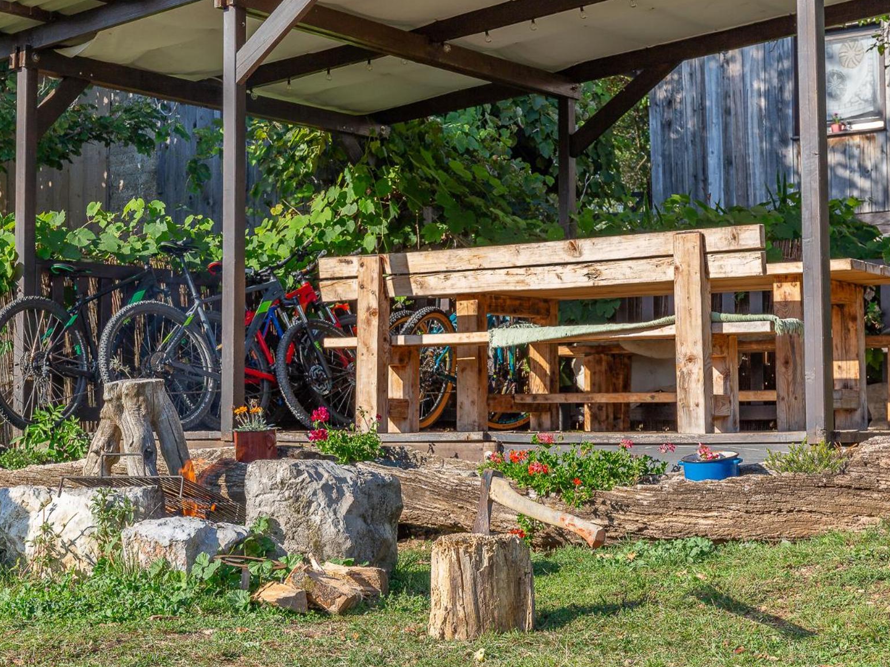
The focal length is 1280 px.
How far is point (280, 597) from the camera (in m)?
5.18
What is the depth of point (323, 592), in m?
5.23
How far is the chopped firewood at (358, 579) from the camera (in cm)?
550.4
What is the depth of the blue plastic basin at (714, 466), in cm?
621.1
